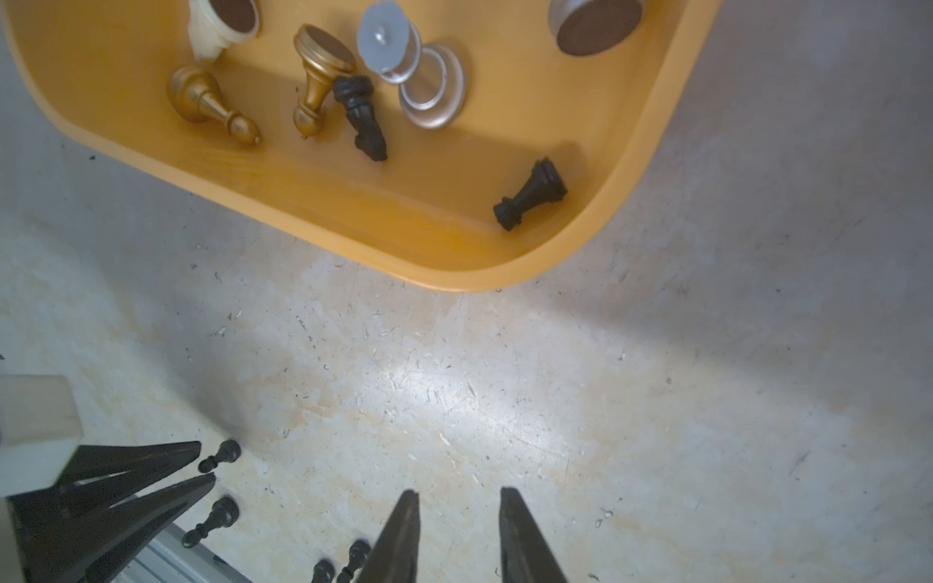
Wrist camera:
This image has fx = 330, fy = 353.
how far forward must the claw go to be level with the yellow-orange storage box near (455, 273)
0.023 meters
What's the vertical misalignment between the gripper heading and the yellow-orange storage box near (455, 273), seen in the wrist cam?
A) down 0.054 meters
B) up 0.054 meters
B
